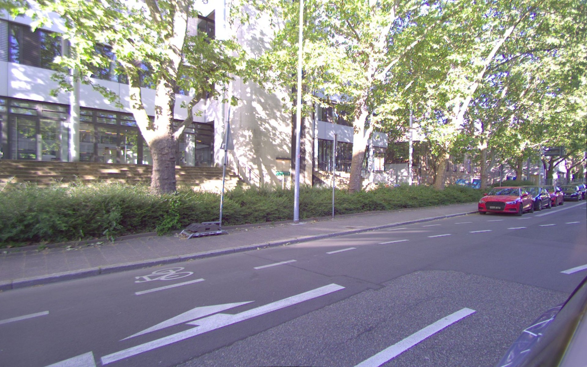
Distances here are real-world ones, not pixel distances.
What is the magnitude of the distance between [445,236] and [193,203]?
726 centimetres

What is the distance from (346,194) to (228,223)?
252 inches

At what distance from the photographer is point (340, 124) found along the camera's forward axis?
31.7 metres

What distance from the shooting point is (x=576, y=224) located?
1092 centimetres

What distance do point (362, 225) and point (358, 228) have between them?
0.72 meters

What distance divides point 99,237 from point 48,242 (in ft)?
3.05

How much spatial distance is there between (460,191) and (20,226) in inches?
863

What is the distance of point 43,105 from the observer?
788 inches

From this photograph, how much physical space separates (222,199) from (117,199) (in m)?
3.05

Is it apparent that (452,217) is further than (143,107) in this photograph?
Yes

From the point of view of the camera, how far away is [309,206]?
11.6 metres

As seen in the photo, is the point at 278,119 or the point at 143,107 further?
the point at 278,119

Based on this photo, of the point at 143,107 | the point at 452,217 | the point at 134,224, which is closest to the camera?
the point at 134,224

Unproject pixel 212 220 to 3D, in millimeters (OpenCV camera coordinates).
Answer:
(-2255, 1144, 8859)

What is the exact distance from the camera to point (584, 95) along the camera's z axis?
2403 centimetres

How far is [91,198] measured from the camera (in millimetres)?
7092

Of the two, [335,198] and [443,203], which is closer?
[335,198]

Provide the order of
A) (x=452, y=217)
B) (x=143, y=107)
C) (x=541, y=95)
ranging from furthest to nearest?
(x=541, y=95), (x=452, y=217), (x=143, y=107)

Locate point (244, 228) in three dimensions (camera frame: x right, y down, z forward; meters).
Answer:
(-1.36, 1.39, 9.11)

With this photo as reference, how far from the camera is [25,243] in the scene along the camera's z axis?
20.3ft

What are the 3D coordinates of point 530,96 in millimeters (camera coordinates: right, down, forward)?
(22252, -7401, 28033)

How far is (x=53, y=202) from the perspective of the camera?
6700 millimetres

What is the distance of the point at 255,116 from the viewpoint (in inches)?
757
